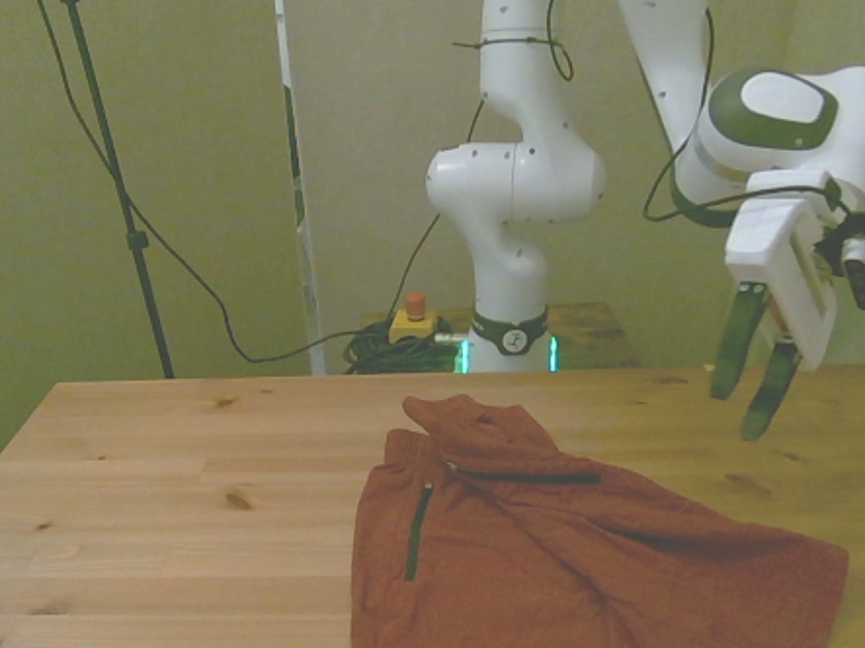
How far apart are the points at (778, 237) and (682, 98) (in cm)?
28.8
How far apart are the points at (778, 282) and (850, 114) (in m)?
0.184
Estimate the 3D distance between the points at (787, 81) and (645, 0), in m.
0.184
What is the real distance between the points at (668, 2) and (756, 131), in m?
0.199
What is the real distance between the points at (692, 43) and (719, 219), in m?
0.194
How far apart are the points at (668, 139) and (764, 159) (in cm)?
16.2
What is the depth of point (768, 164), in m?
0.695
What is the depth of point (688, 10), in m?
0.782
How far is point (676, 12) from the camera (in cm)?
77.9
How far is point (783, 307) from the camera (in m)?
0.653
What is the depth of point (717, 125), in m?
0.691
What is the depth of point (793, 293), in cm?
65.4
